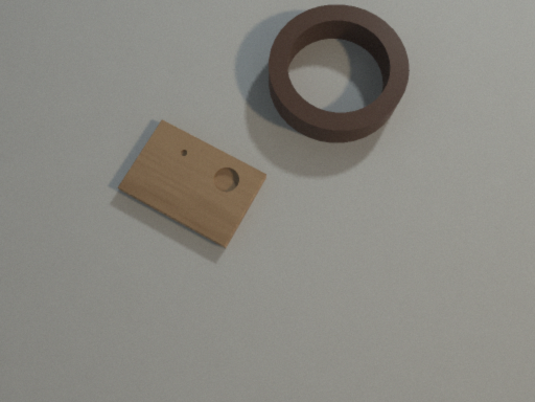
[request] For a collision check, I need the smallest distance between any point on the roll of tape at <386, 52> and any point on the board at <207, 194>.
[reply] 4.4 cm.
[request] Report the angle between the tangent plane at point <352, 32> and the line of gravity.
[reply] 0°.
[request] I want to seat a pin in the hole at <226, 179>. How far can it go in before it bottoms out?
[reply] 0.4 cm.
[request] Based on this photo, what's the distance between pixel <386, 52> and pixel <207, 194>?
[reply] 17.0 cm.
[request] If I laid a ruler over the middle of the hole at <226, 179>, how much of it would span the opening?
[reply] 1.9 cm.
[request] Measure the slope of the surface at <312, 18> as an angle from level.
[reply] 1°.
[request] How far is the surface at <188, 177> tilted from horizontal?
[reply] 0°.
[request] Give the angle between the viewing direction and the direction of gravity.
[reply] 15°.
